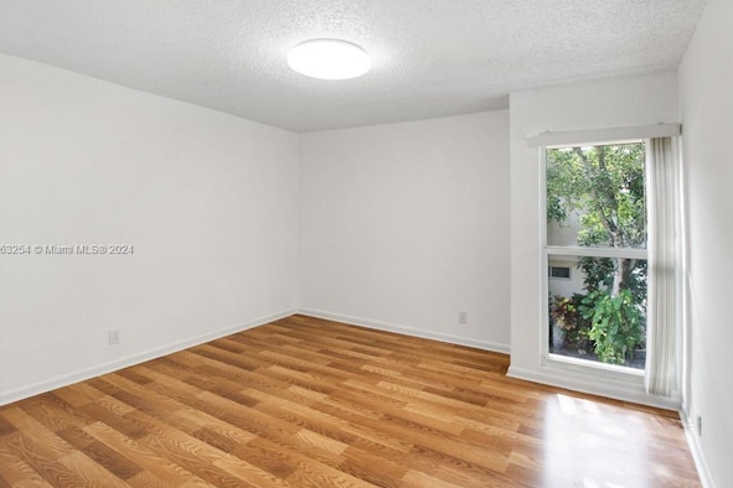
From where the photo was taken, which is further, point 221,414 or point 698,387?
point 221,414

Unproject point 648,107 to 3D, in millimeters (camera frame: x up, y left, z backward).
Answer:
(1005, -2068, -2846)

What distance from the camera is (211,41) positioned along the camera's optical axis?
2.46 m

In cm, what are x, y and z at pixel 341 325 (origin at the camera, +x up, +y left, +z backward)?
(-104, 32, -492)

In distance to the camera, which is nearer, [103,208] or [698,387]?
[698,387]

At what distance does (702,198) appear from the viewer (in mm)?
2099

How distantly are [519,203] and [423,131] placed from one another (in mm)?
1554

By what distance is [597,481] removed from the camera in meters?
1.98

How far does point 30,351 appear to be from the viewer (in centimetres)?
289

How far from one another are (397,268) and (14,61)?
3.77m

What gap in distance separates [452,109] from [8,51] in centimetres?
354

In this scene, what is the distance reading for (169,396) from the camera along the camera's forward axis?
115 inches

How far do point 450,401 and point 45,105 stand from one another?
3764 mm

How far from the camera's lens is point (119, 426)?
2.48 metres

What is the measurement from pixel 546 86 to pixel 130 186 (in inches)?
145

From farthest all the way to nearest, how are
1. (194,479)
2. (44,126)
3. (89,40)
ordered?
(44,126) → (89,40) → (194,479)

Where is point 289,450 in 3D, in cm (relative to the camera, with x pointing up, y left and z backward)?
(-121, 45, -225)

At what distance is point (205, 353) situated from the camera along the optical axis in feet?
12.6

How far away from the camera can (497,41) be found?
7.90 ft

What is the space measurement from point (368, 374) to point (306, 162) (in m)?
3.11

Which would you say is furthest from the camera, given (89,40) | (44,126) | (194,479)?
(44,126)

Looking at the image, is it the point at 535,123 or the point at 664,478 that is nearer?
the point at 664,478

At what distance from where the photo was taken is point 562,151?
3.25m
